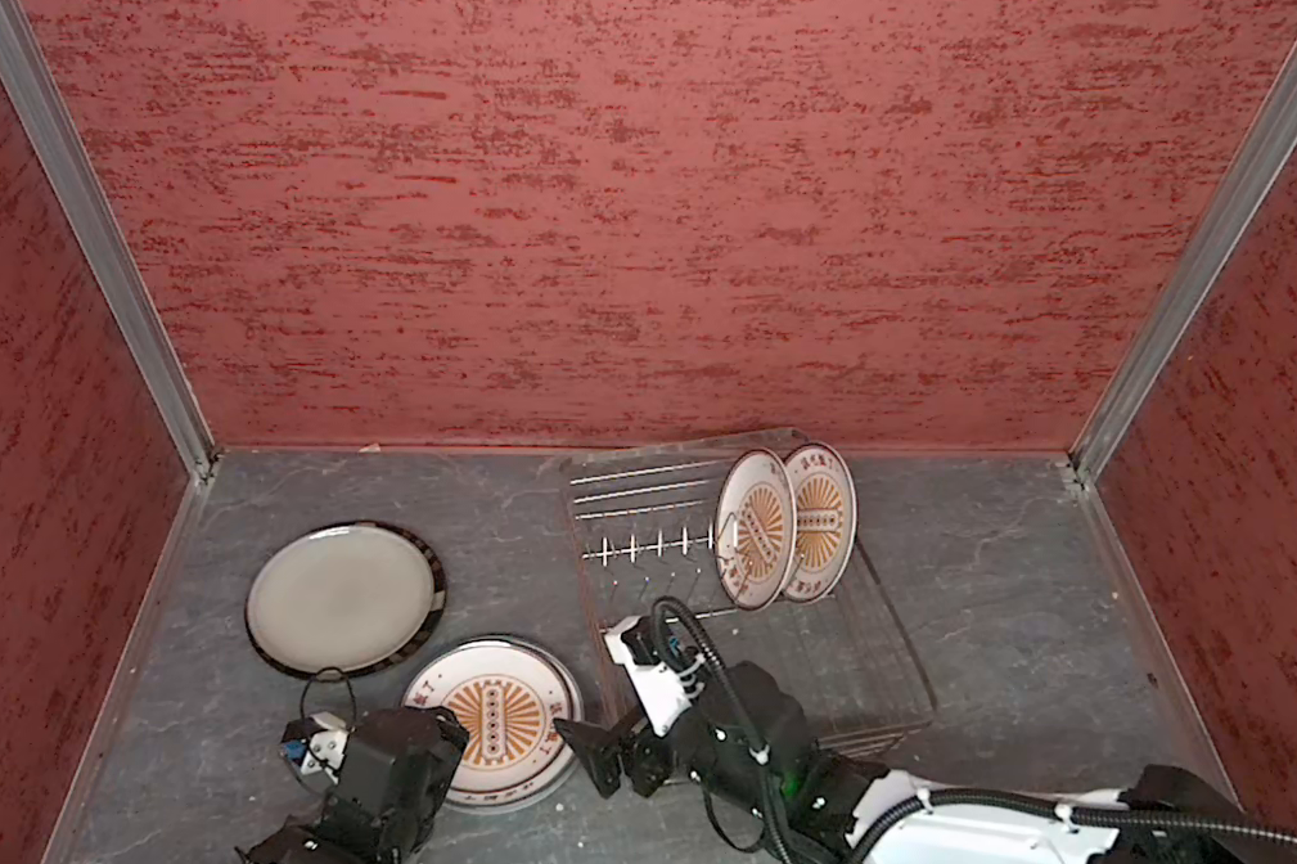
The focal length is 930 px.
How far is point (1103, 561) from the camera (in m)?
1.176
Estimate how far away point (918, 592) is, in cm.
111.4
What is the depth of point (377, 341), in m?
1.143
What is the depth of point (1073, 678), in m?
1.032
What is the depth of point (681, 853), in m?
0.902
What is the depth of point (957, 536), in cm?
117.2
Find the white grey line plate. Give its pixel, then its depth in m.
(351, 598), 1.057 m
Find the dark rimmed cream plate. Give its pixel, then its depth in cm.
(334, 601), 105.6 cm
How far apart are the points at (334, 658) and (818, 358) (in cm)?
68.0
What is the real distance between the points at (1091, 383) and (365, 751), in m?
1.030
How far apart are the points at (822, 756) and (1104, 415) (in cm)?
78.0
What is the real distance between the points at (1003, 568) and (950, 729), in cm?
25.9
